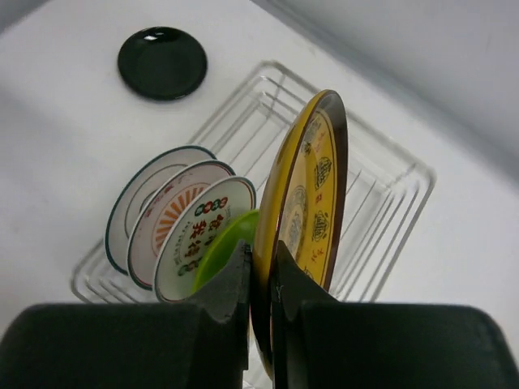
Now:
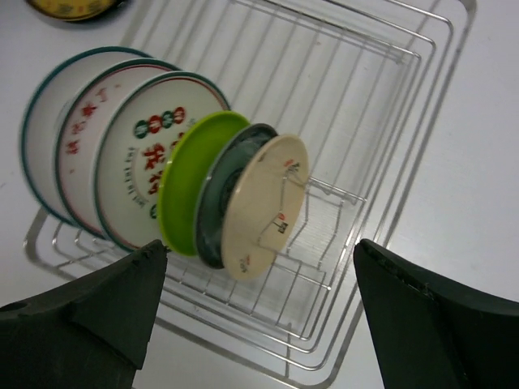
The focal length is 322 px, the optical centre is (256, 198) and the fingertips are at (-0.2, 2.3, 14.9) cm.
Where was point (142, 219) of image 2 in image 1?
[173, 275]
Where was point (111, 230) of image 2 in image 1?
[155, 281]
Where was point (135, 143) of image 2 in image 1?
[192, 218]
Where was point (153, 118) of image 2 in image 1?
[209, 203]
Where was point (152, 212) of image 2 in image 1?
[180, 271]
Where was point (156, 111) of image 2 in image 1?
[212, 198]
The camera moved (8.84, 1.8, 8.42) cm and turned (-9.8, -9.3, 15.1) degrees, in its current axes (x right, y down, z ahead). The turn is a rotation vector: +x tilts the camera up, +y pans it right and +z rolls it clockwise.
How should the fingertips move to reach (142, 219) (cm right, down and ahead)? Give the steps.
Match in image 1: (173, 275)
Lens distortion: small
Without the rotation = (173, 275) rotated by (9.8, 9.3, -15.1) degrees = (243, 229)
Shift in x = 243 - 142 = 101 px
Pixels from centre = 243 - 256 = -13 px
Depth = (focal length * move right - pixels from centre * move ahead) / shift = (322 * 8.84 - (-13) * 8.42) / 101 = (2846.48 - (-109.46)) / 101 = 2955.94 / 101 = 29.3 cm
Right of the camera = (x - centre x) * depth / focal length = (142 - 256) * 29.3 / 322 = -10.4 cm
Down from the camera = (y - centre y) * depth / focal length = (219 - 198) * 29.3 / 322 = 1.9 cm
From the fingertips = (right, down, depth) - fingertips = (-10.4, 1.9, 29.3) - (-0.2, 2.3, 14.9) = (-10.2, -0.4, 14.4) cm
Would the fingertips close on that exact spot? no
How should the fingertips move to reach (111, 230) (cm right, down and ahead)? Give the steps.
Match in image 1: (155, 281)
Lens distortion: small
Without the rotation = (155, 281) rotated by (9.8, 9.3, -15.1) degrees = (228, 238)
Shift in x = 228 - 111 = 117 px
Pixels from centre = 228 - 256 = -28 px
Depth = (focal length * move right - pixels from centre * move ahead) / shift = (322 * 8.84 - (-28) * 8.42) / 117 = (2846.48 - (-235.76)) / 117 = 3082.24 / 117 = 26.3 cm
Right of the camera = (x - centre x) * depth / focal length = (111 - 256) * 26.3 / 322 = -11.8 cm
Down from the camera = (y - centre y) * depth / focal length = (230 - 198) * 26.3 / 322 = 2.6 cm
From the fingertips = (right, down, depth) - fingertips = (-11.8, 2.6, 26.3) - (-0.2, 2.3, 14.9) = (-11.6, 0.3, 11.4) cm
Would the fingertips close on that exact spot? no
